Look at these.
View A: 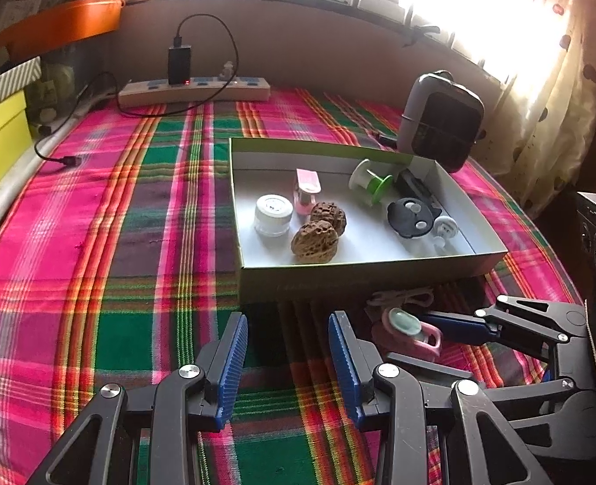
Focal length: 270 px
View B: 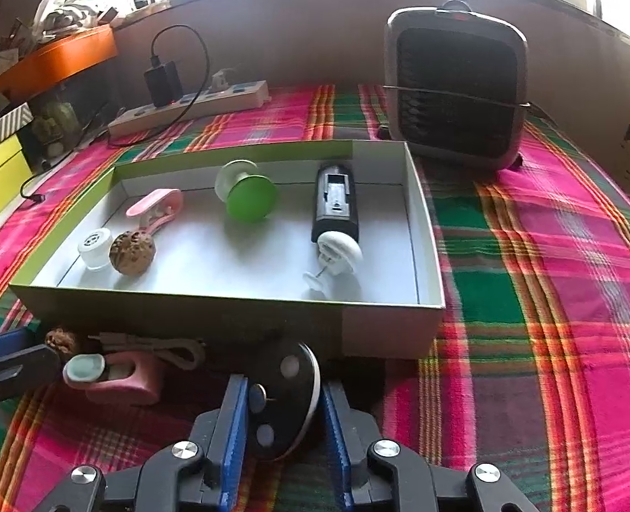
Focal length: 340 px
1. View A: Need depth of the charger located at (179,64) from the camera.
33.7 centimeters
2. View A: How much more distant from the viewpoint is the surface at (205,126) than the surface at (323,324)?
14.7 centimeters
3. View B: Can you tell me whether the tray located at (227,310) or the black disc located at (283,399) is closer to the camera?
The black disc
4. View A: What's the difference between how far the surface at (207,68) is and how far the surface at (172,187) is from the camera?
24.6 centimeters
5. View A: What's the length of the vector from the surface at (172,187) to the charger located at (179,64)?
27.9 centimeters
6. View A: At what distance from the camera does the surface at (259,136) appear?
30.8 centimeters
